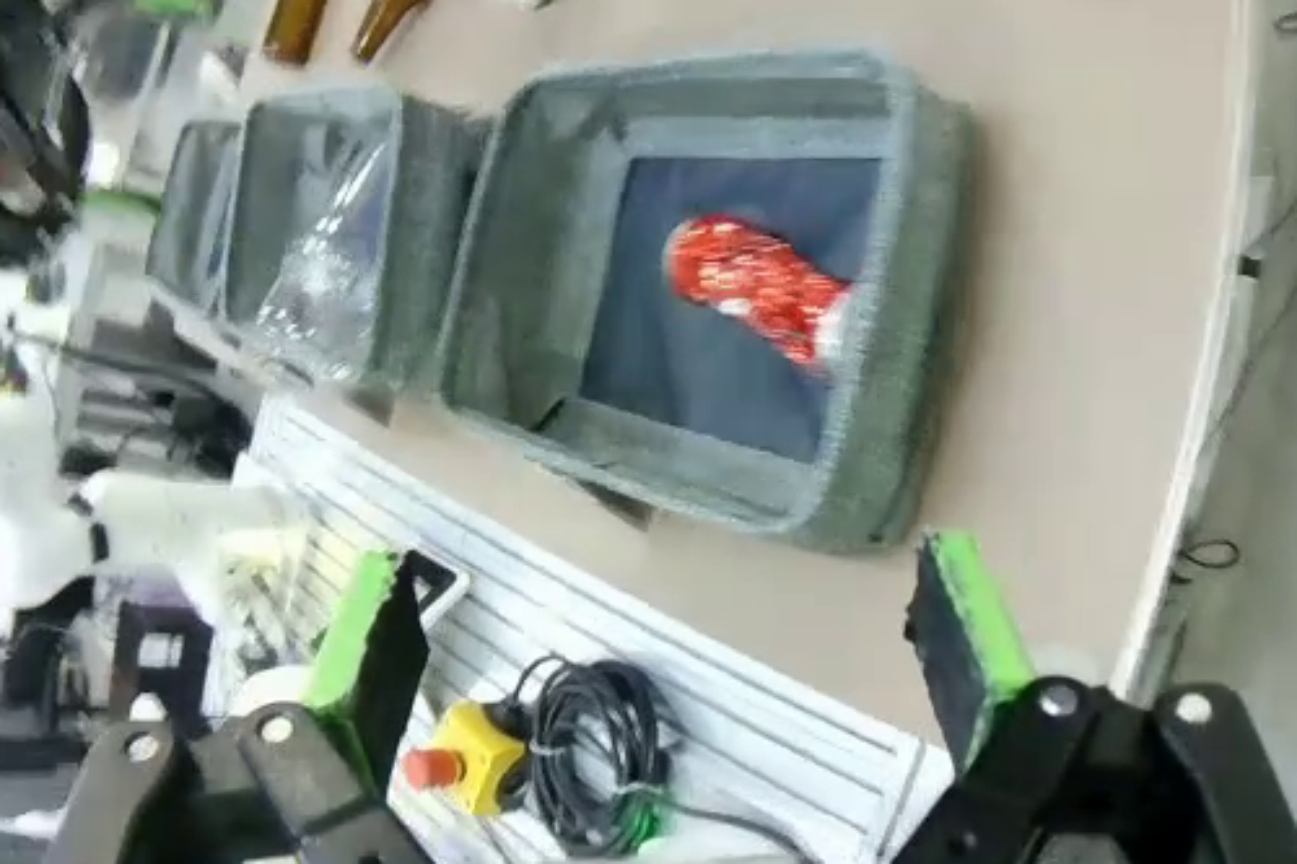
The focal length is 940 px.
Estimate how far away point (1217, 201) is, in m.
0.357
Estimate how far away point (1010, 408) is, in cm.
40.8
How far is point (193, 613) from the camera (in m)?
2.390
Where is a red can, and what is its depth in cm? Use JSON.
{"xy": [732, 268], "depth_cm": 47.3}
